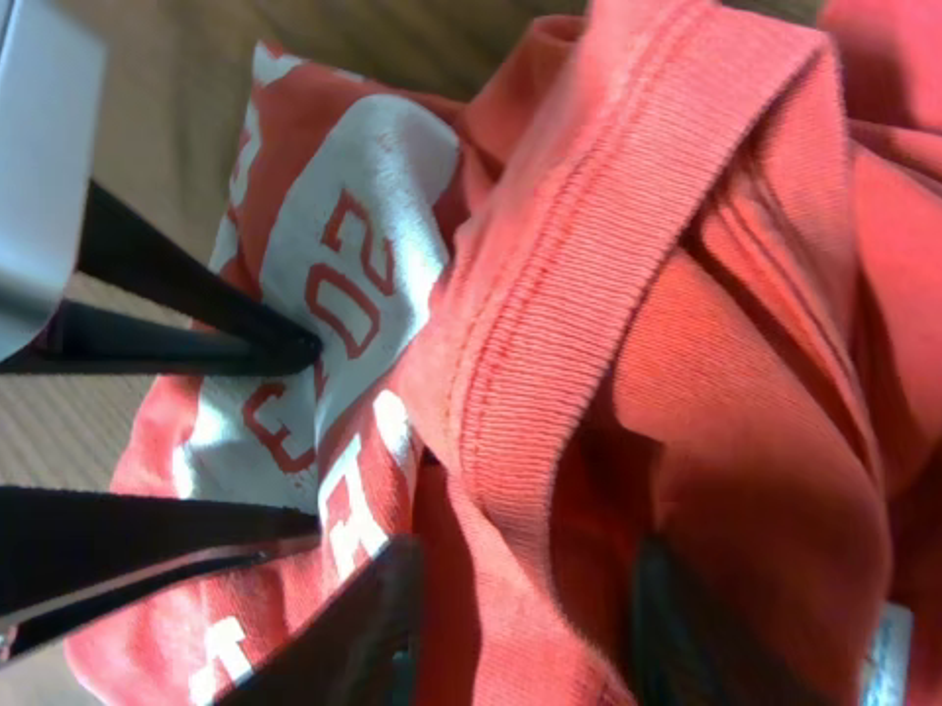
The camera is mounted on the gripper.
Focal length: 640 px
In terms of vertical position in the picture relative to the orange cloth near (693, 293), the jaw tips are further down.
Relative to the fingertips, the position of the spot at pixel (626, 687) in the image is lower.
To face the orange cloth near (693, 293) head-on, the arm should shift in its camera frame up.
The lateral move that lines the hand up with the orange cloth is 2 centimeters right.
